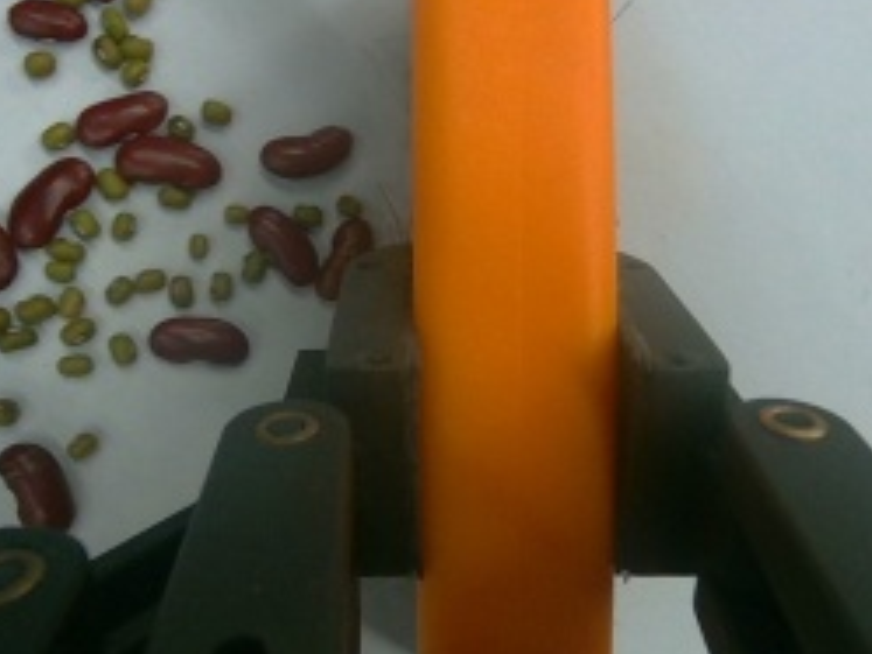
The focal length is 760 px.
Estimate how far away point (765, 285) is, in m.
0.179
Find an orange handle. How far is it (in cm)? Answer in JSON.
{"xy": [513, 82], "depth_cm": 6.8}
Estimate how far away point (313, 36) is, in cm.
14.5
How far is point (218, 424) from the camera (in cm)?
13.3
